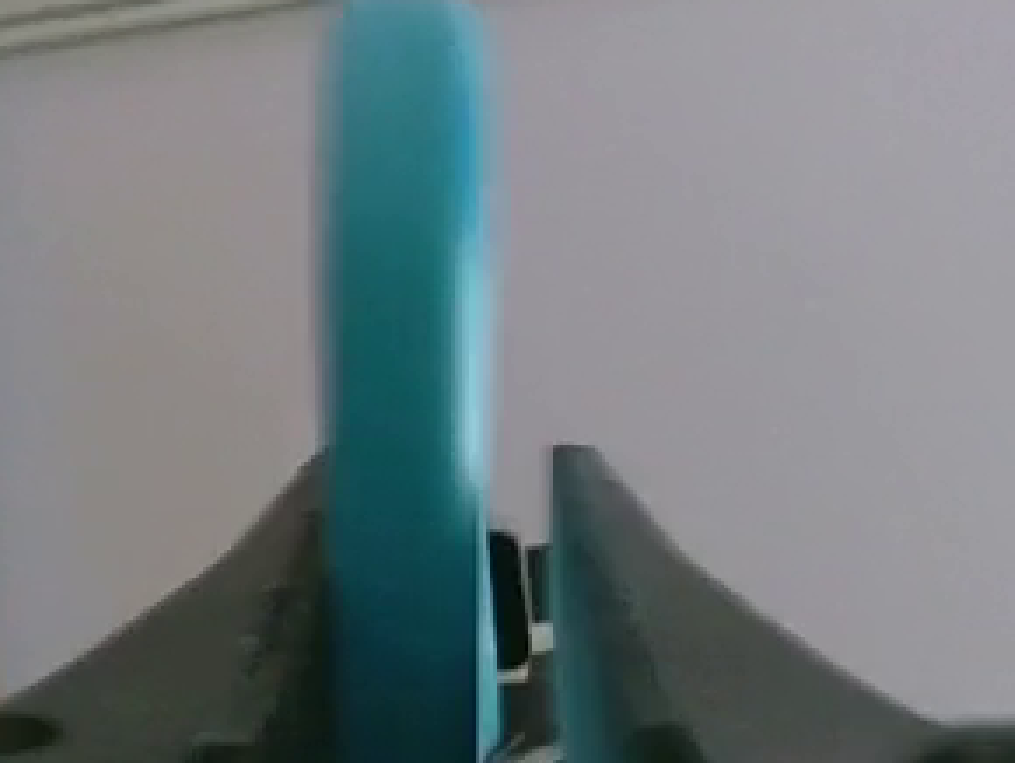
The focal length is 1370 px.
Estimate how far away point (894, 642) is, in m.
0.85
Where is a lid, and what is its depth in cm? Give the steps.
Location: (404, 334)
Opposite edges: (329, 562), (487, 561)
Size in pixels = √((487 − 329)² + (562 − 561)²) = 158 px
True size ≈ 1.2 cm
Depth = focal length × true size ÷ size in pixels = 1370 × 1.2 ÷ 158 = 10.4 cm
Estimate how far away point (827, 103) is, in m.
0.90
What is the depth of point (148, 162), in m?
0.89
